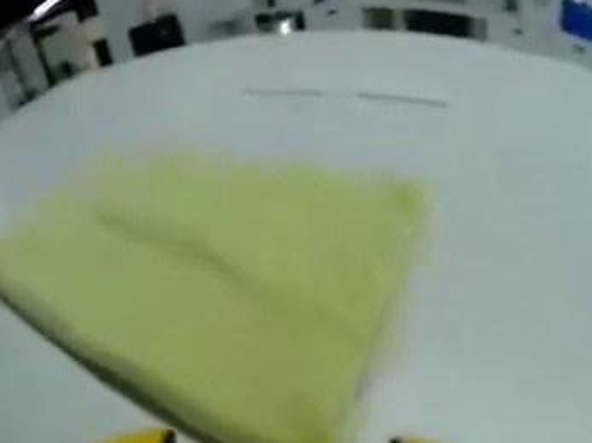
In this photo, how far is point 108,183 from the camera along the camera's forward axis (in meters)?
0.355

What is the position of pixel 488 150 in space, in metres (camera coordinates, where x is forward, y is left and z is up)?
(0.307, -0.185, 0.073)

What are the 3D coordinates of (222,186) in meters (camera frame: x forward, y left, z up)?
(0.303, 0.062, 0.031)

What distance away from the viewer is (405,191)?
0.845ft

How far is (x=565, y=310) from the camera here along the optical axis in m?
0.159

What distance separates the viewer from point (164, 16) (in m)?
2.334

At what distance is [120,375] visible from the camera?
165 mm

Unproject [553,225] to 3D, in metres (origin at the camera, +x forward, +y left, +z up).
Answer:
(0.216, -0.190, 0.004)

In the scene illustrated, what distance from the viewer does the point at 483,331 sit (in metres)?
0.162

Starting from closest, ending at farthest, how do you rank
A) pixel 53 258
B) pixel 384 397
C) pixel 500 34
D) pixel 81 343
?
pixel 384 397
pixel 81 343
pixel 53 258
pixel 500 34

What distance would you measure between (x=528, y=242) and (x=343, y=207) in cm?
13.3

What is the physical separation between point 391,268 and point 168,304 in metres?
0.136

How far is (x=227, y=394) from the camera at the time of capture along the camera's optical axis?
0.153 metres

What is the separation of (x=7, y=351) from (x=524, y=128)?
535 mm

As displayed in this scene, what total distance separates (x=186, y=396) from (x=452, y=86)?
0.509m

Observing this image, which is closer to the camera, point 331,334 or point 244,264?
point 331,334

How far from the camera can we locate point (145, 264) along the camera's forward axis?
237mm

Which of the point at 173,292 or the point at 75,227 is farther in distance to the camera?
the point at 75,227

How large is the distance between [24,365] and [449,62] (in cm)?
73.8

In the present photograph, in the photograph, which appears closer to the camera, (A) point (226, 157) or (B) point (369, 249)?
(B) point (369, 249)

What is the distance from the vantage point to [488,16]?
5.633 ft

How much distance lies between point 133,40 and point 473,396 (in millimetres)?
3061

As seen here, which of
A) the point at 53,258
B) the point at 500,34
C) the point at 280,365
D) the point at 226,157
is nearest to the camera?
the point at 280,365
